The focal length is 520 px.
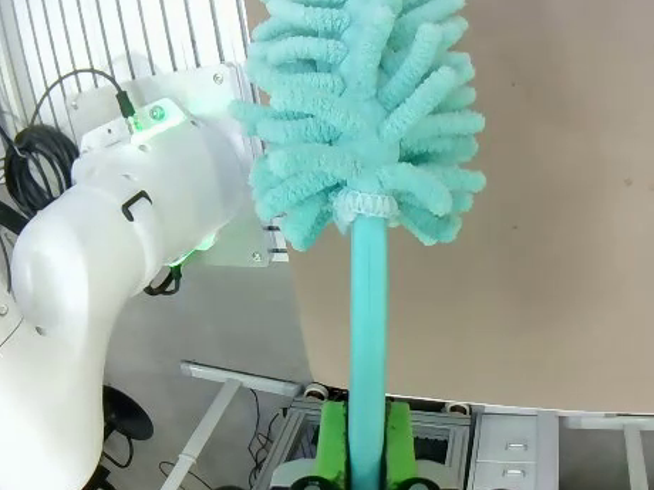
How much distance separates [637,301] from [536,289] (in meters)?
0.08

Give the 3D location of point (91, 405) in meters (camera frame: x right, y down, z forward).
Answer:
(-0.179, 0.119, 0.347)

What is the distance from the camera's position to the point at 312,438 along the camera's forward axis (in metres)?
1.56

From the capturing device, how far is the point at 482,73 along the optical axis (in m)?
0.31

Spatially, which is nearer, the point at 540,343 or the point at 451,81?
the point at 451,81

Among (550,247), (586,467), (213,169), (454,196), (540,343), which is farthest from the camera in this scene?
(586,467)

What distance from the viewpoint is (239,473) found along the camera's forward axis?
213.4 cm

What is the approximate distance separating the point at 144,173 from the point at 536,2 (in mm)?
353

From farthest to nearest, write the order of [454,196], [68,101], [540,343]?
[68,101] → [540,343] → [454,196]

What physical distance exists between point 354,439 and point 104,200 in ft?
1.17

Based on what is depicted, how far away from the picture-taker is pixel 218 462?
2138 millimetres

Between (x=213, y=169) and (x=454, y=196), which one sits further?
(x=213, y=169)

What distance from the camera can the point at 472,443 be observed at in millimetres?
1450

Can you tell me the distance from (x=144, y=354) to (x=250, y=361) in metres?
0.50

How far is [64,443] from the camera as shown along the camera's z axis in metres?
0.31

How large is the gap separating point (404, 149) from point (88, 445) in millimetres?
332

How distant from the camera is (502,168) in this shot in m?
0.34

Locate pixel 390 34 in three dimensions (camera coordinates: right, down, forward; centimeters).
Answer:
(1.7, -5.8, 13.1)

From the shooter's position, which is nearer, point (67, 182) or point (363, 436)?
point (363, 436)

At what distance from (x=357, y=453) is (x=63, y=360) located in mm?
292

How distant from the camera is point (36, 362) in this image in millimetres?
309

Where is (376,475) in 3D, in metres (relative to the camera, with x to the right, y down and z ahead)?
(0.012, 0.056, 0.116)

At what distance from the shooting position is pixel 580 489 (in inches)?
63.27
